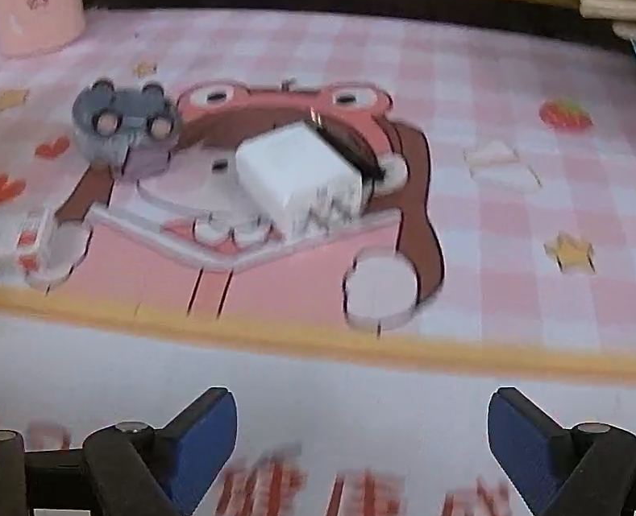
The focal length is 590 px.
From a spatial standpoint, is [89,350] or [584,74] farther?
[584,74]

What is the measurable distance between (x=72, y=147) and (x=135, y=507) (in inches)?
12.82

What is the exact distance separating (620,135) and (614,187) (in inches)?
2.48

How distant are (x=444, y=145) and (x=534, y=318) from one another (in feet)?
0.440

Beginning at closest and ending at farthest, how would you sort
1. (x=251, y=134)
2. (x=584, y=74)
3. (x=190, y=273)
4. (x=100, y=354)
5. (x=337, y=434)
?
(x=337, y=434) < (x=100, y=354) < (x=190, y=273) < (x=251, y=134) < (x=584, y=74)

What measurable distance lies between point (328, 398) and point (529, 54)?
348 millimetres

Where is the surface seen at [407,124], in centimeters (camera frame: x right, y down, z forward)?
(5.4, -8.2, 35.9)

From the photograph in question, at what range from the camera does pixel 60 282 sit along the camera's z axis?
0.267 metres

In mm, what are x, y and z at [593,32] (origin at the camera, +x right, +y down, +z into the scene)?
(245, -204, 474)

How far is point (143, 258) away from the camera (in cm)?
27.7

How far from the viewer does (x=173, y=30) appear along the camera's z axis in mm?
480

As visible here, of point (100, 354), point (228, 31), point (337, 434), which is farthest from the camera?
point (228, 31)

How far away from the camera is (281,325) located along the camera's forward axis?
247 mm

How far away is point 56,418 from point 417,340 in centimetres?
14.8

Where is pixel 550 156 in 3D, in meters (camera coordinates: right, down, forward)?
(0.136, -0.060, 0.333)

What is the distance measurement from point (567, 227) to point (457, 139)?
92 mm

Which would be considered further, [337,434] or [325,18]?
[325,18]

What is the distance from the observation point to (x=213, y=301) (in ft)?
0.842

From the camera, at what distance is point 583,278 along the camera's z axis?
26.1 cm

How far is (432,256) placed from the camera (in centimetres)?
27.4

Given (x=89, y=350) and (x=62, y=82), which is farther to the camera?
(x=62, y=82)

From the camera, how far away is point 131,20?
0.507 metres

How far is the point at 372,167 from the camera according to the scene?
0.986 feet
